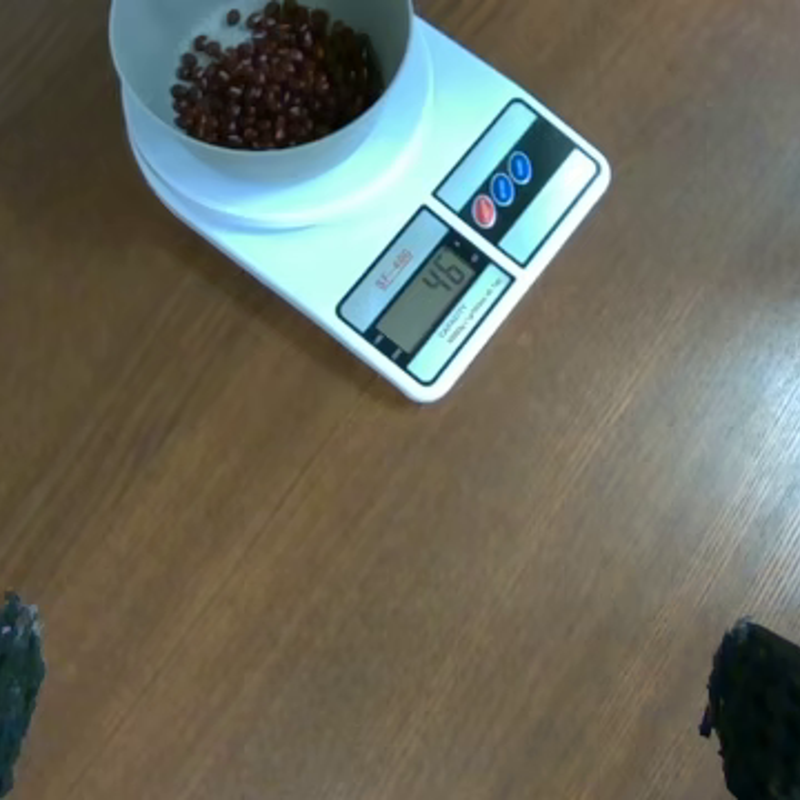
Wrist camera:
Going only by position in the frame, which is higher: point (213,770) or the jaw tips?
In the frame, the jaw tips appear higher than point (213,770).
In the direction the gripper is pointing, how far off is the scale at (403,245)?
26.0 cm ahead.
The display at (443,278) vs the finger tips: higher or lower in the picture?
The display at (443,278) is higher in the picture.
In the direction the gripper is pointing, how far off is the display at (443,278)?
25.4 cm ahead.
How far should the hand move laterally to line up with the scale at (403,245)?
0.7 cm right, approximately.
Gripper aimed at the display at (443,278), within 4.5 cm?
Yes.
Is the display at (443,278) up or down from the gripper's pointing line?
Shift down.
